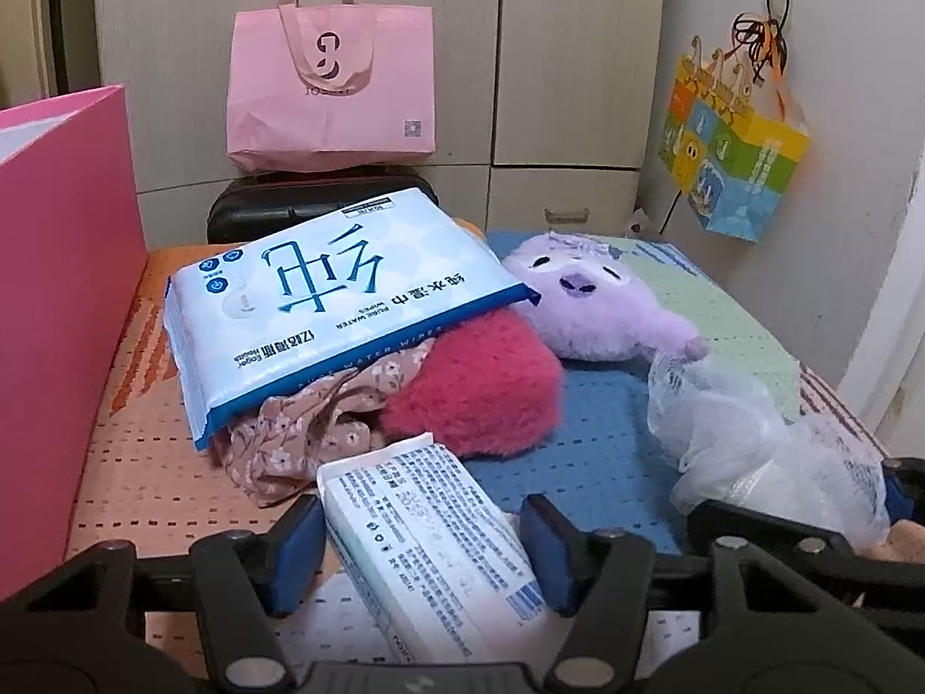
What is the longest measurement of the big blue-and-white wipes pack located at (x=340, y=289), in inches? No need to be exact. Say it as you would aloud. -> Five inches.
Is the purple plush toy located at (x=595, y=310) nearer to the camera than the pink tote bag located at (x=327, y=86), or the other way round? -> The purple plush toy.
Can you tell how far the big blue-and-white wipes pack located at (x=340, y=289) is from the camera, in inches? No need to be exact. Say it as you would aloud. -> Eight inches.
